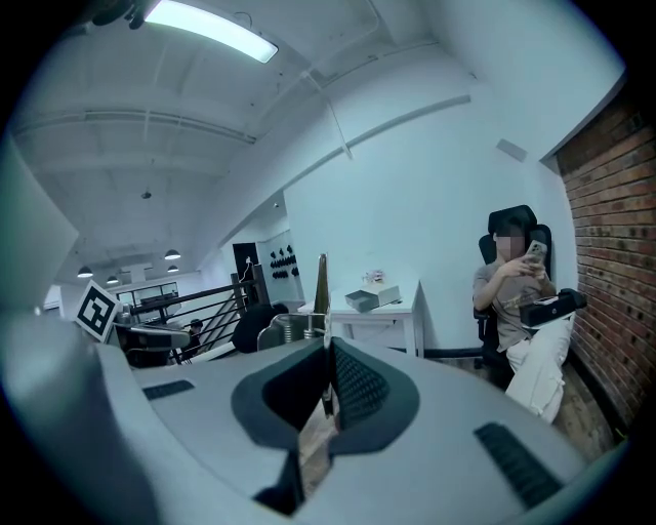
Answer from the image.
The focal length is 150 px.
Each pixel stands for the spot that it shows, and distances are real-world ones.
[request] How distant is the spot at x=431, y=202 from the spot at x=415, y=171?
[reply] Approximately 0.291 meters.
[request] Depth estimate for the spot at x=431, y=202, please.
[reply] Approximately 1.056 meters.
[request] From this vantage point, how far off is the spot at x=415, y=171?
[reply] Approximately 1.077 meters.
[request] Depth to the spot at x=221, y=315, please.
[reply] Approximately 3.208 meters.
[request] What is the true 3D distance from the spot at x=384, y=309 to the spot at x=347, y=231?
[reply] Approximately 0.926 meters.
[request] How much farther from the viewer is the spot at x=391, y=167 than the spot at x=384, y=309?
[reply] Approximately 0.390 meters.
